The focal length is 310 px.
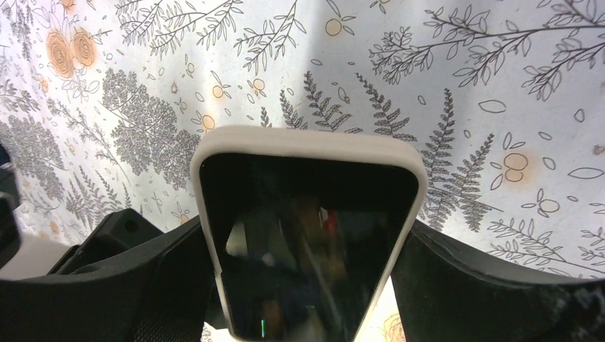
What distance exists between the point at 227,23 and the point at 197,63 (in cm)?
3.5

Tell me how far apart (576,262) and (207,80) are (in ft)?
0.730

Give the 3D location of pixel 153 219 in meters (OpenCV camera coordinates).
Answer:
(-0.143, 0.042, 0.288)

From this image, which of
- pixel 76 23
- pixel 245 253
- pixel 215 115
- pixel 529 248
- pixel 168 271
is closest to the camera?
pixel 168 271

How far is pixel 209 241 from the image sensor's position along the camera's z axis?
0.372 feet

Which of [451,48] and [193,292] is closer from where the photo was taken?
[193,292]

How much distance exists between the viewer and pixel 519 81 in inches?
4.95

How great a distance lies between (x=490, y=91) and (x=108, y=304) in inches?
5.96

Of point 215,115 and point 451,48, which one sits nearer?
point 451,48

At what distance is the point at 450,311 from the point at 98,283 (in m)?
0.080

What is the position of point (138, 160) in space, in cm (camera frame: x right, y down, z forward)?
(-14.7, -1.2, 26.9)

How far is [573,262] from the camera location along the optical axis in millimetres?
137

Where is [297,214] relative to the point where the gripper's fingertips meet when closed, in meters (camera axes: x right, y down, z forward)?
(-0.002, -0.005, -0.048)

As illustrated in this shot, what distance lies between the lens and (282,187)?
94 millimetres

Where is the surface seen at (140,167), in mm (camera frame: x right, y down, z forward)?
(-145, -6, 270)

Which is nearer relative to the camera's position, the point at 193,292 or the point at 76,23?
the point at 193,292

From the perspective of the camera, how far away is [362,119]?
16.2 centimetres

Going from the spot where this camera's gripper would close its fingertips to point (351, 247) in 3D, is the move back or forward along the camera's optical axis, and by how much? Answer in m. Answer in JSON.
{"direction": "back", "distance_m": 0.038}

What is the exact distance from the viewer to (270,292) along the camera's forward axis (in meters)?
0.136

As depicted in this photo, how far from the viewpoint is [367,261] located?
0.382 feet

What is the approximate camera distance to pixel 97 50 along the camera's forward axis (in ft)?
0.811

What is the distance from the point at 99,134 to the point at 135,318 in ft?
0.895

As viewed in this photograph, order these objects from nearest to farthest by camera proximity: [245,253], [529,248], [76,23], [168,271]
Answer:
1. [168,271]
2. [245,253]
3. [529,248]
4. [76,23]

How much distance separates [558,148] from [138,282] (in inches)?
6.24

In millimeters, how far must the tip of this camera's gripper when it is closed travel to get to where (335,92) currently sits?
66

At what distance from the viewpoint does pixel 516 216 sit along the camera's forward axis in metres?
0.142

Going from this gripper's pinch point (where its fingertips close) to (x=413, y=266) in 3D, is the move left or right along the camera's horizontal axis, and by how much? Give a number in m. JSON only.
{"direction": "right", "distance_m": 0.037}
